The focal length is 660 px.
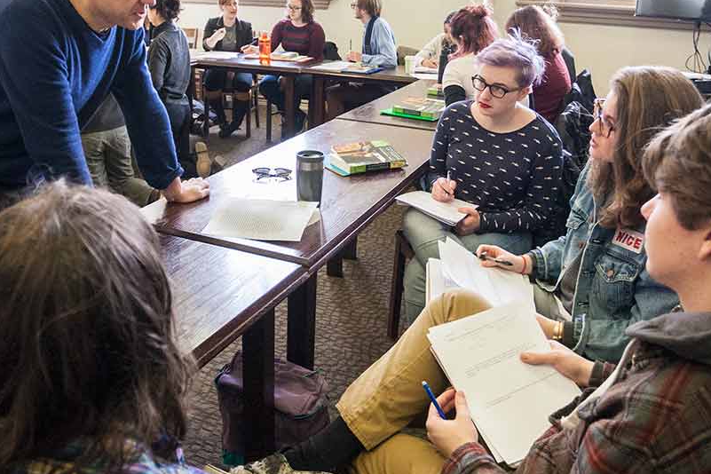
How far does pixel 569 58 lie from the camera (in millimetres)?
3679

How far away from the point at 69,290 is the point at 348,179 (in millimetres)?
1474

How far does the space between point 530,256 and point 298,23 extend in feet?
13.8

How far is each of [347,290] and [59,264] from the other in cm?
234

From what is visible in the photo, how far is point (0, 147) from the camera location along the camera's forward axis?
4.75 feet

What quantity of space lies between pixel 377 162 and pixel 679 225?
136 centimetres

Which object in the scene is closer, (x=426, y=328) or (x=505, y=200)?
(x=426, y=328)

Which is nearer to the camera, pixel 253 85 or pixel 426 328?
pixel 426 328

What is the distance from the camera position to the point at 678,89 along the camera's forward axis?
1496mm

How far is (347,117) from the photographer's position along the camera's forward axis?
2.90 metres

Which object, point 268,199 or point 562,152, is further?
point 562,152

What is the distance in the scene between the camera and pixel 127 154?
2759 millimetres

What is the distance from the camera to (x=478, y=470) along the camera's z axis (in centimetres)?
104

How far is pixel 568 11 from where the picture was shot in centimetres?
532

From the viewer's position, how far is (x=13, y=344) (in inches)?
22.8

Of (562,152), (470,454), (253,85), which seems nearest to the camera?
(470,454)

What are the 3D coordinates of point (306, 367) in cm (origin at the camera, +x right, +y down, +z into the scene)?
(-14, 37, 190)

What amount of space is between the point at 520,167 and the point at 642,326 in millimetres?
1363

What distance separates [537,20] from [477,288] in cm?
190

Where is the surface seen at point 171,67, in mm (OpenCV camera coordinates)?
(-1015, -939, 3498)

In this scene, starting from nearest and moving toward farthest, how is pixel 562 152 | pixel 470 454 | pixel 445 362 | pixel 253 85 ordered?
1. pixel 470 454
2. pixel 445 362
3. pixel 562 152
4. pixel 253 85

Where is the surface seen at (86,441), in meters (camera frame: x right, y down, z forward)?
(-0.25, 0.19, 0.61)

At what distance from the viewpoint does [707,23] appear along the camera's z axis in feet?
15.2
